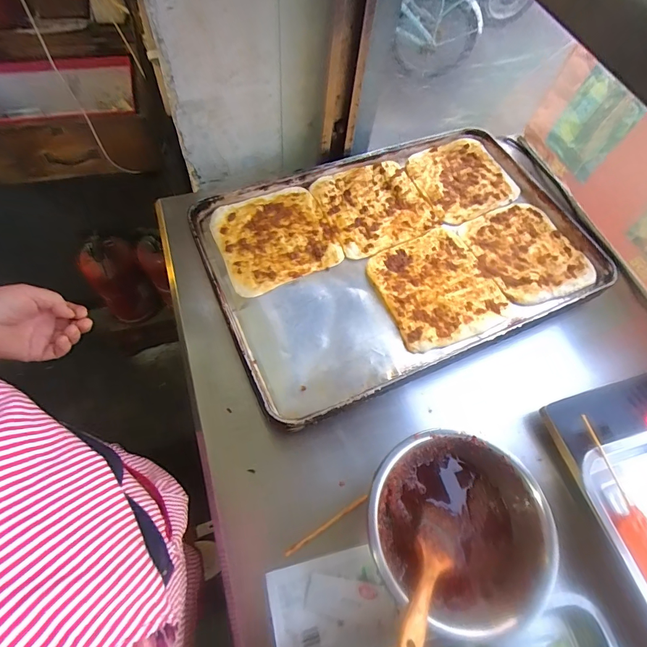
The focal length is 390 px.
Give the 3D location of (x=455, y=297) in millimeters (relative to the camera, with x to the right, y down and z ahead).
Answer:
(203, -39, 599)

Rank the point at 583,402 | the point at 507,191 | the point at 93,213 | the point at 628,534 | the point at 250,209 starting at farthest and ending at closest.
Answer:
the point at 93,213 → the point at 507,191 → the point at 250,209 → the point at 583,402 → the point at 628,534

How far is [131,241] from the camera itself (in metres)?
1.008

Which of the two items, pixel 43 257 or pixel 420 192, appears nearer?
pixel 420 192

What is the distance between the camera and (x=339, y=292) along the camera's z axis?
60.8cm

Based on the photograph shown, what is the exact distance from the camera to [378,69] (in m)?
0.655

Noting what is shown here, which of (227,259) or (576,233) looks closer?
(227,259)

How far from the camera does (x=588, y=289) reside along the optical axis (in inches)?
24.73

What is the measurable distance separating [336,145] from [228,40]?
23.1 cm

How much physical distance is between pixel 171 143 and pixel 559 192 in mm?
856

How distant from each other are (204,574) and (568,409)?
1.100m

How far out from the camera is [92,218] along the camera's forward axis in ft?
3.312

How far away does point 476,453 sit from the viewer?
0.461 metres

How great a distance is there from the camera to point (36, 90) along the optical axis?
79.2 cm

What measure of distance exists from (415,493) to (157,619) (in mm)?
312

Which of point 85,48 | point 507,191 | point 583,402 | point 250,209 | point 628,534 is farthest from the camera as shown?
point 85,48

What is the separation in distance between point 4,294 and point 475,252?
0.646 meters

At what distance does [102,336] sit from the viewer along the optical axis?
49.96 inches

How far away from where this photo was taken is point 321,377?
21.20 inches

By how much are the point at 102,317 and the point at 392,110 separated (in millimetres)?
1024

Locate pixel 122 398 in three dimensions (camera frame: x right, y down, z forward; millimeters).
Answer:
(-675, 252, 1309)

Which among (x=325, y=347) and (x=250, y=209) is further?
(x=250, y=209)

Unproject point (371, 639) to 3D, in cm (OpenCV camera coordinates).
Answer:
(5.2, 34.5, 42.7)
